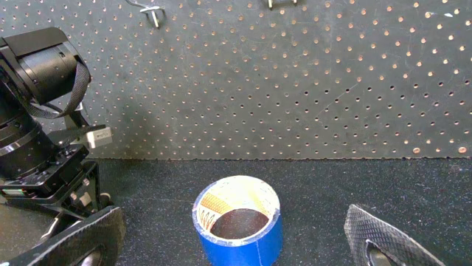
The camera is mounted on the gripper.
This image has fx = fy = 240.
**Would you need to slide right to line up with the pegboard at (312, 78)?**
Yes

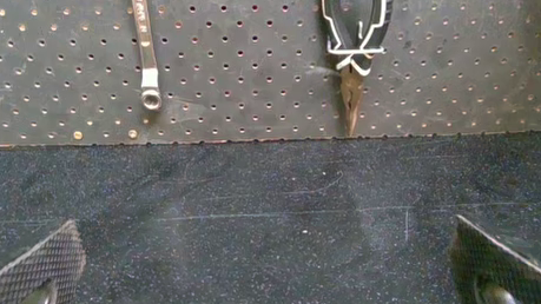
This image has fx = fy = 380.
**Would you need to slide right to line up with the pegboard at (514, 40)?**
Yes

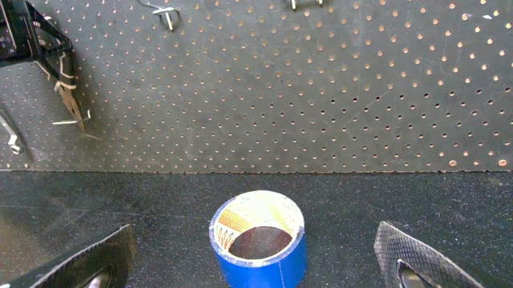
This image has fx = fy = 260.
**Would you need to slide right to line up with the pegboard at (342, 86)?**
Yes

